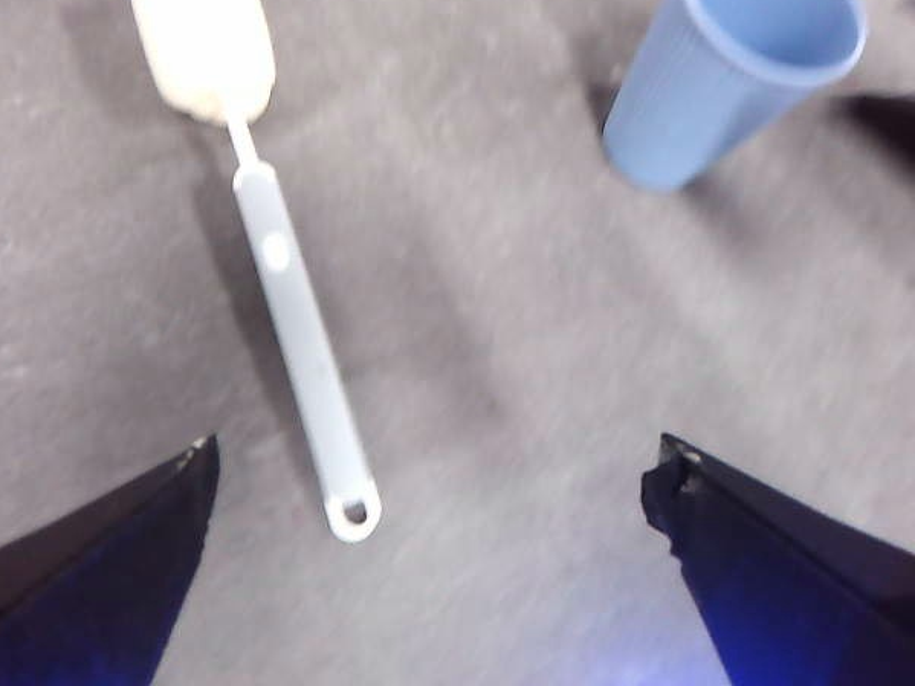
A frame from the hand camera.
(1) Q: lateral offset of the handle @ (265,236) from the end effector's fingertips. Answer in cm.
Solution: It's 7.4 cm to the left.
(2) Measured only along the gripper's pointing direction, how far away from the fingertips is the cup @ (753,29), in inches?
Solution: About 9.6 in.
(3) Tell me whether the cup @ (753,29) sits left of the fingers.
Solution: No
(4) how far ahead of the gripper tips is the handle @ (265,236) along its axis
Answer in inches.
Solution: 7.0 in or so.
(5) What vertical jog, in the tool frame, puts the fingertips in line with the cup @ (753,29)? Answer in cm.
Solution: Move 8.5 cm up.
